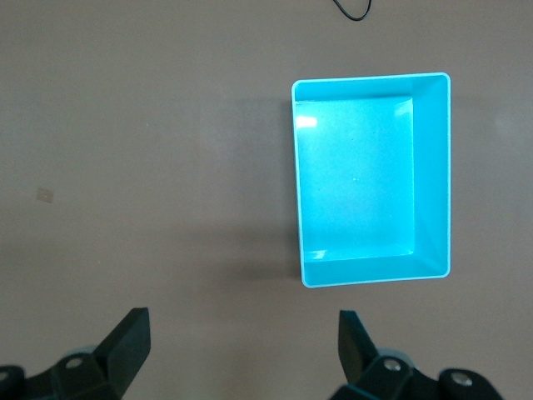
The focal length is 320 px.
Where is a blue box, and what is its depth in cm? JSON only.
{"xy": [372, 135], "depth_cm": 58.9}
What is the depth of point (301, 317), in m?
0.621
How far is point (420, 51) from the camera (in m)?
0.574
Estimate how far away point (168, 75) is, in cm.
56.7
